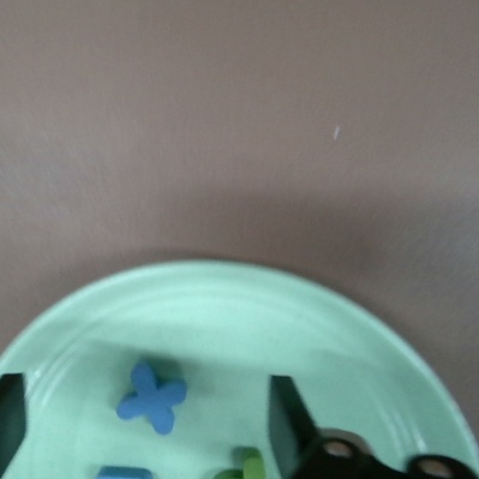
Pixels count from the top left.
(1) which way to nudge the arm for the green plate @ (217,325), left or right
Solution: right
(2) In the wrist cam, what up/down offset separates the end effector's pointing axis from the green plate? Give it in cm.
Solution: up 2.1 cm
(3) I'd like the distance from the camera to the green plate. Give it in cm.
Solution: approx. 18.9 cm
